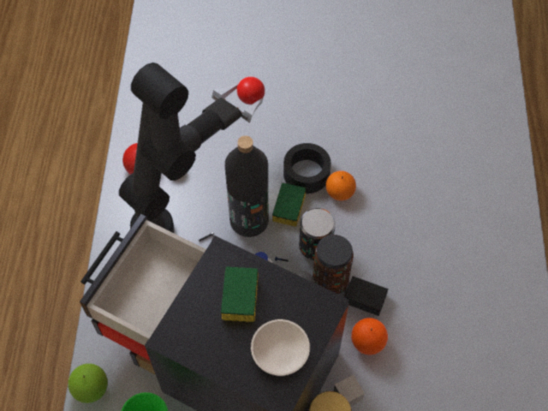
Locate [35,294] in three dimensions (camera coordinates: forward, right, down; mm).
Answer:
(2479, -711, 267)

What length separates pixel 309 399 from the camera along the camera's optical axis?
1555 mm

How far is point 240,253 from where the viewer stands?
153.2 cm

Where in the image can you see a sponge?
(288, 205)

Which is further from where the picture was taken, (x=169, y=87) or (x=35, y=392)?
(x=35, y=392)

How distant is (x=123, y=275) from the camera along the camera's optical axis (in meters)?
1.589

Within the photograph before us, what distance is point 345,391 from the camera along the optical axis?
1.632m

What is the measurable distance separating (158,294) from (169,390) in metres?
0.202

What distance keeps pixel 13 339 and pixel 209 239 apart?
88.7cm

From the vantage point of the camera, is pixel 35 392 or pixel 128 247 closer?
pixel 128 247

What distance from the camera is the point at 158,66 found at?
1.518 meters

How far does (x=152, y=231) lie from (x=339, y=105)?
650mm

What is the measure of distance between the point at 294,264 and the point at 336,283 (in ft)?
0.423

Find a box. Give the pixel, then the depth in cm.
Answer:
[366,295], 174.6 cm

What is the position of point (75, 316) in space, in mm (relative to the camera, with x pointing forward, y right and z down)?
(2445, -583, 326)

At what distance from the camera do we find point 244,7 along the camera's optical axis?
219.1cm

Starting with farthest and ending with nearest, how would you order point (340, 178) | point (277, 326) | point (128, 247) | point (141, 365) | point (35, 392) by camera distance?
point (35, 392)
point (340, 178)
point (141, 365)
point (128, 247)
point (277, 326)

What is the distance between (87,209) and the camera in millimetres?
2625

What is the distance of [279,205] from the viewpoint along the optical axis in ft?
6.088
